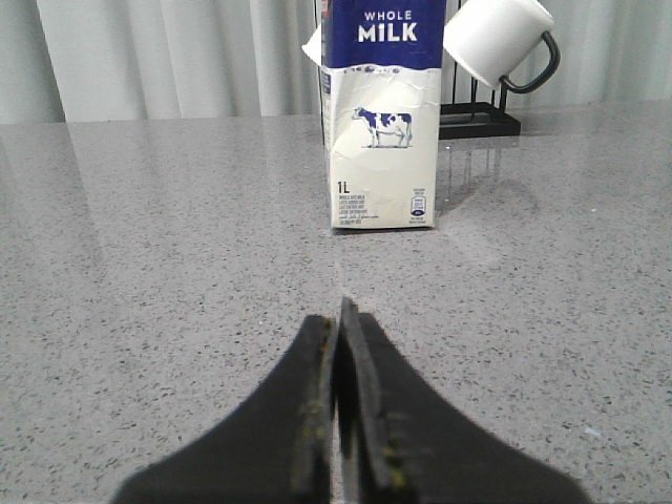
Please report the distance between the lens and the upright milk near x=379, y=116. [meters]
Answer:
Roughly 0.328 m.
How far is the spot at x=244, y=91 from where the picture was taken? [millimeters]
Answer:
Estimated at 760 mm.
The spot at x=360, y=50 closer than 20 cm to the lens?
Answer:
no
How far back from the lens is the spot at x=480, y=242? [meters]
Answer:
0.343 m, roughly.
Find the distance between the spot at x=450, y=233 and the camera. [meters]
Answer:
0.357 m.
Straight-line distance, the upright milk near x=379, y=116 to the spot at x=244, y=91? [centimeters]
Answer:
That's roughly 48.0 cm.
